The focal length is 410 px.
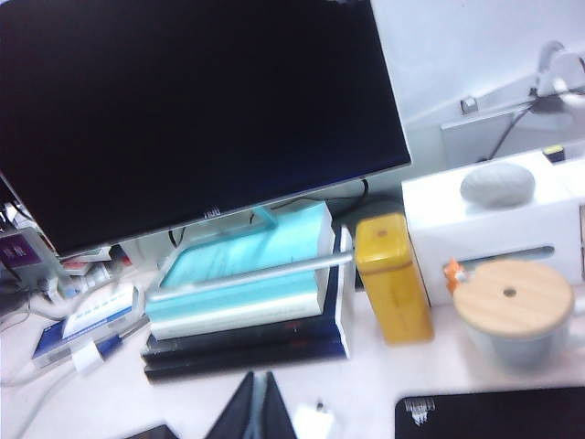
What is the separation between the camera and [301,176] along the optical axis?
49.6 cm

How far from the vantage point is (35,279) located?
3.342 feet

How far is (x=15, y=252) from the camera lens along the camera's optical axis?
98.0 cm

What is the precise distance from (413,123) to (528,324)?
358mm

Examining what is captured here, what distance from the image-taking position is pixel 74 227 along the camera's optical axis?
23.44 inches

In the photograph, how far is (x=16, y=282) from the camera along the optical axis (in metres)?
1.039

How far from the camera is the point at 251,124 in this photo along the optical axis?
0.473 meters

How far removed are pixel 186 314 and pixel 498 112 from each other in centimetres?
51.9

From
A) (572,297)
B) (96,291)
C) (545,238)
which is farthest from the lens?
(96,291)

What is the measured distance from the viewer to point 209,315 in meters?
0.560

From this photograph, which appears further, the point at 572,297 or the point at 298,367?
the point at 298,367

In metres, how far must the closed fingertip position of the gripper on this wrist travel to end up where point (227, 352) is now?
0.480

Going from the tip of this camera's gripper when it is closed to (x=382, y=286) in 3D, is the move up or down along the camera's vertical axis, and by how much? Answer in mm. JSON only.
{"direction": "down", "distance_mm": 36}

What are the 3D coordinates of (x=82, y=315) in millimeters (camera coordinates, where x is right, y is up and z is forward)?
(-419, -189, 814)

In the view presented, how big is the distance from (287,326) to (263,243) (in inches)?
6.07

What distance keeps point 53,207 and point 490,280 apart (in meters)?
0.565

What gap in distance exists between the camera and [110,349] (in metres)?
0.716

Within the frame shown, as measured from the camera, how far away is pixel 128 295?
81.0 centimetres

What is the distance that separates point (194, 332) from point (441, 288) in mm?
334

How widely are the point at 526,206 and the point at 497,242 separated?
0.049m

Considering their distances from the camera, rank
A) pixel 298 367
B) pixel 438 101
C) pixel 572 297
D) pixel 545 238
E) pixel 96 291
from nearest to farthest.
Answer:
pixel 572 297, pixel 545 238, pixel 298 367, pixel 438 101, pixel 96 291

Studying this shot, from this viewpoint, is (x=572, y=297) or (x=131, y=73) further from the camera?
(x=131, y=73)

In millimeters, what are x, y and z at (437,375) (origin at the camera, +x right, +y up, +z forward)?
(151, -171, 453)

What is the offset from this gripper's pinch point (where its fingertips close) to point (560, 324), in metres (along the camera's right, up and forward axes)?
(0.238, -0.055, 0.267)

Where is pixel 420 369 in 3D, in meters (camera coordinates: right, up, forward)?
(0.138, -0.170, 0.467)

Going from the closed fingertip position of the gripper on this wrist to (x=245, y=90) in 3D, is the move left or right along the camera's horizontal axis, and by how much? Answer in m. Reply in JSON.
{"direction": "left", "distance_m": 0.048}
